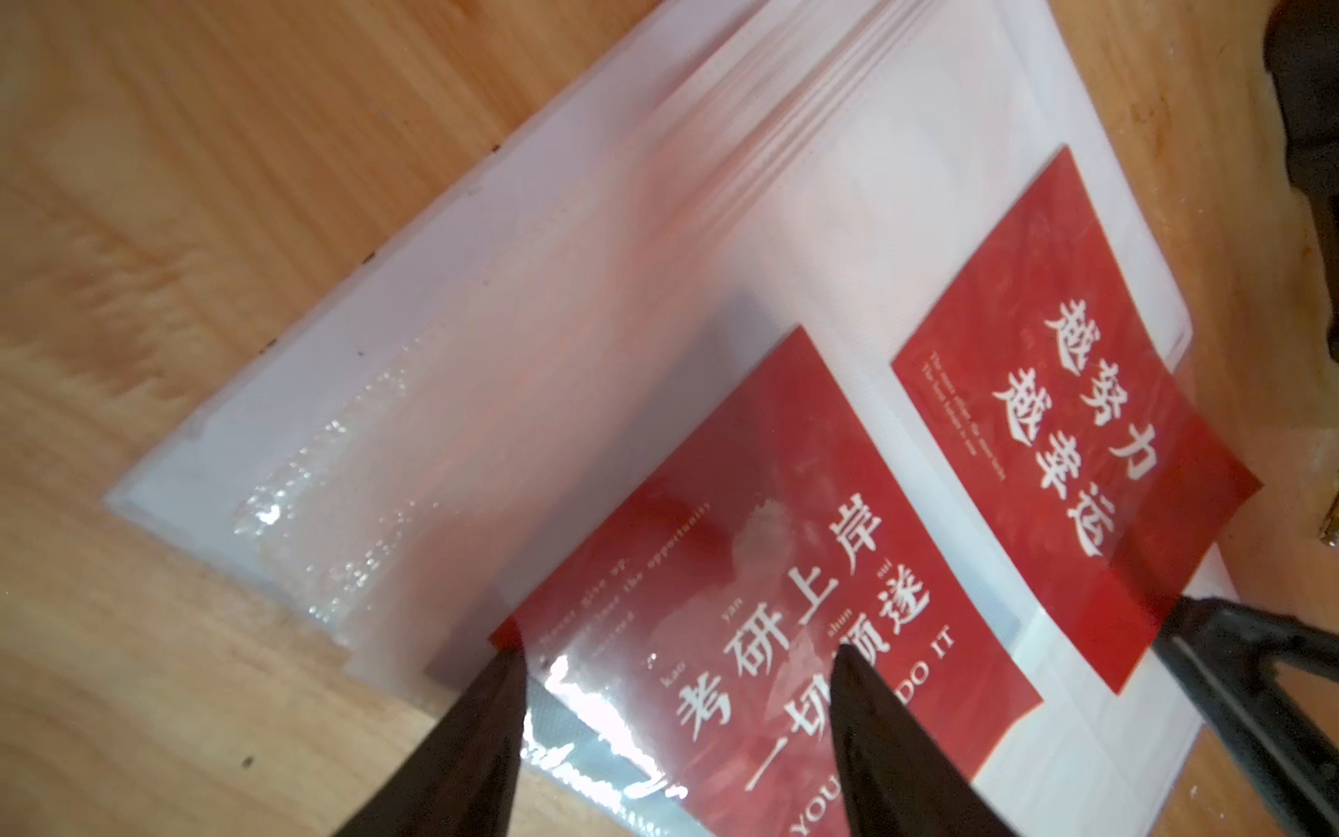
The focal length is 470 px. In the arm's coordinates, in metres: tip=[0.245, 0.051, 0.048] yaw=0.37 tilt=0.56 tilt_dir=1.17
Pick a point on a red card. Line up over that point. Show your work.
Red card: pixel (769, 553)
Going straight down, the gripper lands at: (624, 607)
Error right in the picture: about 0.036 m
Error up in the picture: about 0.012 m
Picture right, in the arm's axes = (cos(yaw), sin(yaw)) = (cos(0.37), sin(0.37)) = (0.932, 0.362)
Picture up, in the arm's axes = (-sin(yaw), cos(yaw)) = (-0.362, 0.932)
Move = error right * picture right + error up * picture up = 0.036 * (0.932, 0.362) + 0.012 * (-0.362, 0.932) = (0.029, 0.024) m
Goal = tip + move = (0.245, 0.051) + (0.029, 0.024) = (0.274, 0.075) m
Distance to move = sqrt(0.029^2 + 0.024^2) = 0.038 m
Lined up already (within 0.02 m)? 0.038 >= 0.02, so no
